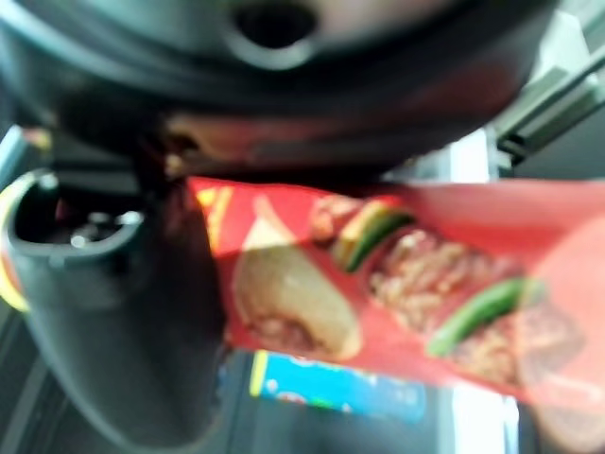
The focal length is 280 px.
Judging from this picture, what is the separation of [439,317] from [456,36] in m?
0.056

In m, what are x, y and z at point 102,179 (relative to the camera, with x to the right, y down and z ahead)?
(-0.037, -0.011, 0.054)

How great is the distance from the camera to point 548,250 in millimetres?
64

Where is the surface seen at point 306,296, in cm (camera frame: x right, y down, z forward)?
(0.1, 1.6, 7.6)

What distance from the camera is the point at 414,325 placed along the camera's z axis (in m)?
0.070

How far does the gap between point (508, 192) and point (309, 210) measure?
48 millimetres

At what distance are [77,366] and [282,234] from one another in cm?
5.4

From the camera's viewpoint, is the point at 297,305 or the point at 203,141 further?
the point at 297,305

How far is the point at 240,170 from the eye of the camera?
6.4 cm

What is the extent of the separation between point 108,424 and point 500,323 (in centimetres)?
10.0

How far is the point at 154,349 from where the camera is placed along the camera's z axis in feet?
0.213

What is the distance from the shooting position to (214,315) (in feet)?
0.257

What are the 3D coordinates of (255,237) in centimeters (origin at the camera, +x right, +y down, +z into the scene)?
(-1.2, 0.0, 7.6)

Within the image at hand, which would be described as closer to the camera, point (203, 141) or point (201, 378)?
point (203, 141)

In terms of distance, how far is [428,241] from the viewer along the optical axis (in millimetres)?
68

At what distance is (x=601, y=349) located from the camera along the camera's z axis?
64 mm

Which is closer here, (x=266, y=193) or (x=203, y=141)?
(x=203, y=141)

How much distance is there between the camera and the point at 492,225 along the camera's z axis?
2.59 inches

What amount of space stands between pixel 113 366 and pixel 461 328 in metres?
0.080

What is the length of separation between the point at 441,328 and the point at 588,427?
38mm

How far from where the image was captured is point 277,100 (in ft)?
0.149
